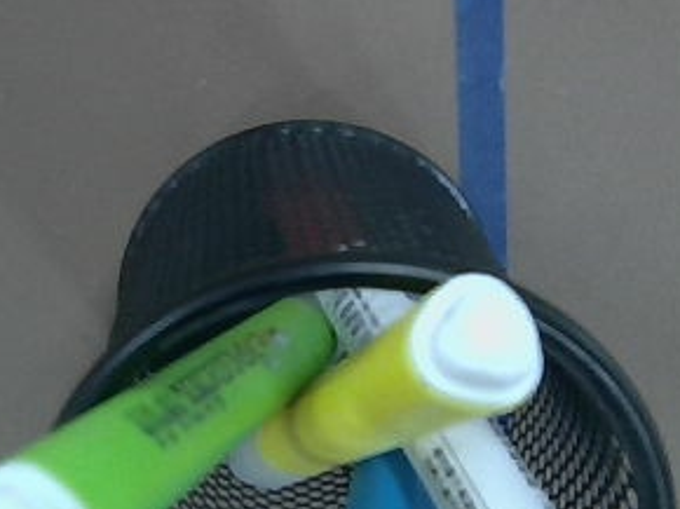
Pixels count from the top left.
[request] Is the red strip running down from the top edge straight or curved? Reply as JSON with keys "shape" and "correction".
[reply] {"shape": "straight", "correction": "The strip is blue, not red."}
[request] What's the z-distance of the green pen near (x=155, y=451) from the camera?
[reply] 5.0 inches
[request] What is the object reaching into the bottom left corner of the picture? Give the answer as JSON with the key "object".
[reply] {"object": "green marker"}
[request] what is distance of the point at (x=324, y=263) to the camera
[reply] 5.7 inches
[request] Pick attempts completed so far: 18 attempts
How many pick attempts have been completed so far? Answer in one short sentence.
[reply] So far, 18 attempts have been completed.
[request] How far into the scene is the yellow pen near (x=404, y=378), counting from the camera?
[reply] 5.0 inches
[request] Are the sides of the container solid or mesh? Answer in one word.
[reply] Mesh
